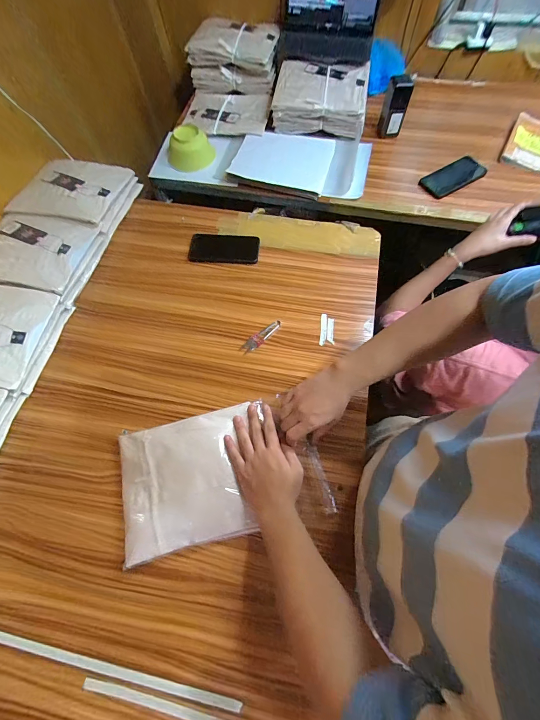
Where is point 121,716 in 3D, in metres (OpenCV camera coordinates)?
(-0.205, 0.492, 0.431)

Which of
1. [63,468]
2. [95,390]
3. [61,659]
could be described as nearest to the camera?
[61,659]

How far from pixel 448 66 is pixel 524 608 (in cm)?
139.5

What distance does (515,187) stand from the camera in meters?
0.800

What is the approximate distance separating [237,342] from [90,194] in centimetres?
51.3

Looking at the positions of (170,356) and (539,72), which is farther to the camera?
(539,72)

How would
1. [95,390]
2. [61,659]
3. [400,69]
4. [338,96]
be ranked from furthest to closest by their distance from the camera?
[400,69], [338,96], [95,390], [61,659]

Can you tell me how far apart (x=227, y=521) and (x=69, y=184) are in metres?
0.835

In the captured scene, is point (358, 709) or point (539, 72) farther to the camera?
point (539, 72)

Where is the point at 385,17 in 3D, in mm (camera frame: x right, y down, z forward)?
(340, -1007, 916)

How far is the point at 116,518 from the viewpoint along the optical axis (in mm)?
532

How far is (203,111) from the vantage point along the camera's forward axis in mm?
913

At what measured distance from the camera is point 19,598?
1.597 feet

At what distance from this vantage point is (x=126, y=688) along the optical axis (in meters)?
0.444

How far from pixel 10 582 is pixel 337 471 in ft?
1.832

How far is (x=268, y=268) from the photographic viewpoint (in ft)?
2.408

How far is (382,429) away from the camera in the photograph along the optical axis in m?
0.664

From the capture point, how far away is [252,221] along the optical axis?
0.774 metres

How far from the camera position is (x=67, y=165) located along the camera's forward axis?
780 millimetres

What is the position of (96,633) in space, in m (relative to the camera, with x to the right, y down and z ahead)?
(-0.260, 0.411, 0.468)

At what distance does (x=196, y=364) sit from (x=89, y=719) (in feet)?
1.771

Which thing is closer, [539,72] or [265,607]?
[265,607]

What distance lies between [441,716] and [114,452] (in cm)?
55.0
